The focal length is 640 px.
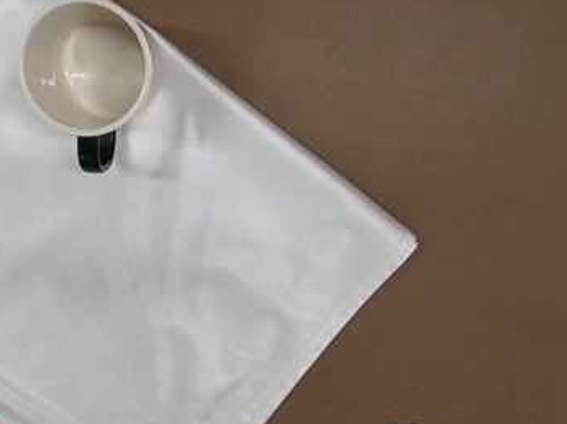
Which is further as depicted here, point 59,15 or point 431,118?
point 431,118

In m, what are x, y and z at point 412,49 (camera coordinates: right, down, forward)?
(0.105, -0.134, 0.528)

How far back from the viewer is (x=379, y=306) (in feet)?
1.84

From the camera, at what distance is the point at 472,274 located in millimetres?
563

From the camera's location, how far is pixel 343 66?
0.53 metres

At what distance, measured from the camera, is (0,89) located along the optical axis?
508 mm

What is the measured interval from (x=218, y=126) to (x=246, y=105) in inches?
1.14

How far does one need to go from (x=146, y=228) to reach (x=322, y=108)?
17.9cm

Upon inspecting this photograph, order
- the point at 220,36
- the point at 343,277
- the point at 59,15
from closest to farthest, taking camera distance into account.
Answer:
1. the point at 59,15
2. the point at 220,36
3. the point at 343,277

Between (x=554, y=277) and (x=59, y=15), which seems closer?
(x=59, y=15)

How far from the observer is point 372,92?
0.53 m

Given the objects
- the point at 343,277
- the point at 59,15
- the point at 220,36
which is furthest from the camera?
the point at 343,277

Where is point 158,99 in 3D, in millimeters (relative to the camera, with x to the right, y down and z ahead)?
(-104, -94, 518)

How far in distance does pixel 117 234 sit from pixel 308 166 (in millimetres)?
173

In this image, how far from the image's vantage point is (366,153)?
1.769ft

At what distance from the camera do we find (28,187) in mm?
523

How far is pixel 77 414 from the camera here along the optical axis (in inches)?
21.95

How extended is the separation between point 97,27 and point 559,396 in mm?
517

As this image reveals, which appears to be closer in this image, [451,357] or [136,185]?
[136,185]

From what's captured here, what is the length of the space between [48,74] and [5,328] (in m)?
0.22

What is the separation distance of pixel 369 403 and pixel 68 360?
0.890 feet

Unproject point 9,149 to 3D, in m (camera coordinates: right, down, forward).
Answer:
(-0.231, -0.052, 0.517)

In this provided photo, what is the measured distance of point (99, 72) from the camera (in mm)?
512
